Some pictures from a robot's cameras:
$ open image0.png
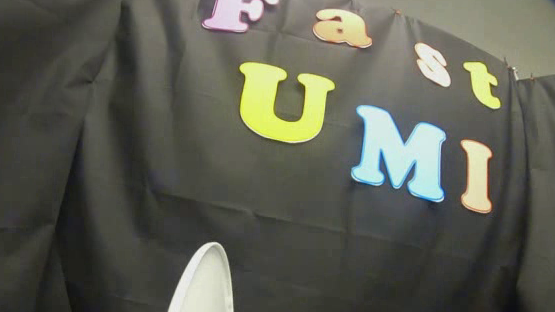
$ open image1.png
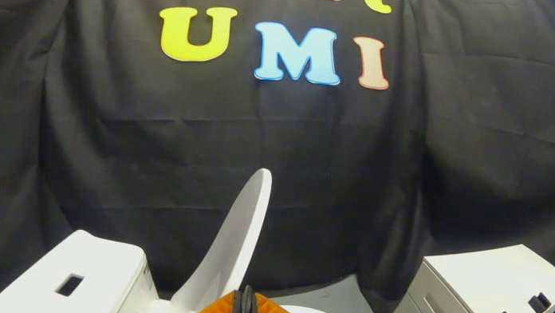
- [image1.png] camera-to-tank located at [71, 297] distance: 9 in
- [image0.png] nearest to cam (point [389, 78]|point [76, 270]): point [76, 270]
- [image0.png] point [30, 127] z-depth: 27 in
